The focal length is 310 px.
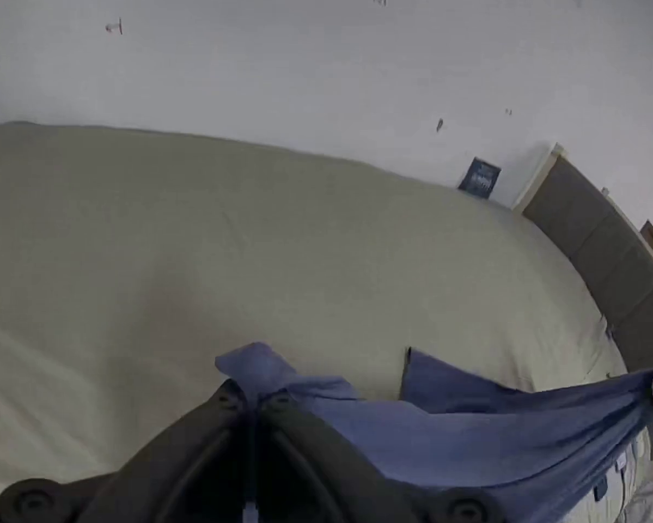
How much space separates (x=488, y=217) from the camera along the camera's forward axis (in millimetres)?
1003

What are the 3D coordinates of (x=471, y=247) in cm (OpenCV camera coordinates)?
(38.8, -3.4, 77.6)

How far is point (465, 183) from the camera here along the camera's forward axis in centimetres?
112.6

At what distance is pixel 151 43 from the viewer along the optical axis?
54.4cm

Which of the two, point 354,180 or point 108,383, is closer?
point 108,383

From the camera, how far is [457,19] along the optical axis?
26.51 inches

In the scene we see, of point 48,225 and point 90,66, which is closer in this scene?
point 48,225

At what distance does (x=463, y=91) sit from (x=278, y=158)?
25.37 inches

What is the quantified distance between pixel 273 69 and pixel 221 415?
816mm

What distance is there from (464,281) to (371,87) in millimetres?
566

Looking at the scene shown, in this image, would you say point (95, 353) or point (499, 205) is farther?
point (499, 205)

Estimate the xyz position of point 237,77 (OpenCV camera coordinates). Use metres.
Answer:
(-0.207, -0.476, 0.677)

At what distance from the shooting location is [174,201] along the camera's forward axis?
49.7 cm

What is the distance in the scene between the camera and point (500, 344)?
1.813 ft

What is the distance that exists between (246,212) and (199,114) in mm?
400

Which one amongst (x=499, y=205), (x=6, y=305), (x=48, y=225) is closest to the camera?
(x=6, y=305)

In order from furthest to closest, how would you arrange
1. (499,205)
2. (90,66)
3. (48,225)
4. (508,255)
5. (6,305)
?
(499,205) → (508,255) → (90,66) → (48,225) → (6,305)

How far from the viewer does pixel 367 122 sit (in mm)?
863

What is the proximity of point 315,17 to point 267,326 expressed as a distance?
72.5 centimetres

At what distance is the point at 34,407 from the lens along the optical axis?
0.195m

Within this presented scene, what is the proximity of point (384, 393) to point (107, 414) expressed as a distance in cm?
33.6

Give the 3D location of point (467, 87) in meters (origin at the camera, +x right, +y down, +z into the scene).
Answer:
(0.479, -0.538, 0.841)

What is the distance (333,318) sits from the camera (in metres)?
0.445
